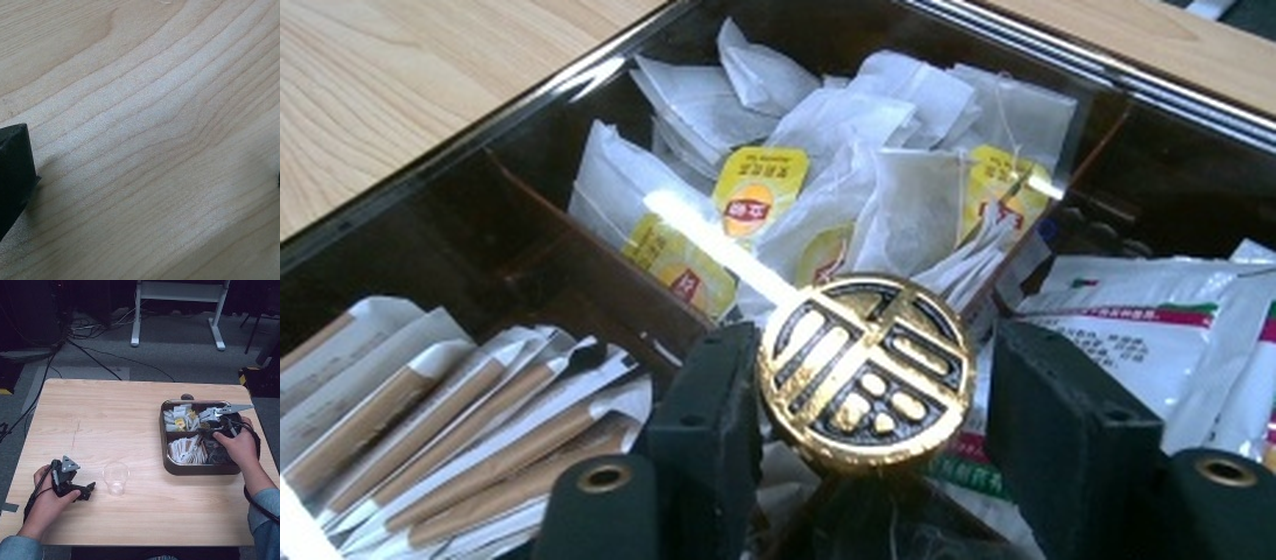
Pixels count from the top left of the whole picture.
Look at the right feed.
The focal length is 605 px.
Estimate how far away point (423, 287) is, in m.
0.161
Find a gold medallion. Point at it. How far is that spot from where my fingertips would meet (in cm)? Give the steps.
Where the fingertips would meet: at (870, 359), depth ≈ 11.2 cm
Gold medallion: at (866, 369), depth ≈ 9.1 cm
Ahead = object depth - fingertip depth = 9.1 - 11.2 = -2.1 cm
Right of the fingertips ≈ -0.2 cm
Down from the fingertips ≈ 0.0 cm
Total distance = √(ahead² + right² + down²) = √((-2.1)² + (-0.2)² + 0.0²) = 2.1 cm
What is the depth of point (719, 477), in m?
0.070
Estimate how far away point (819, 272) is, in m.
0.147
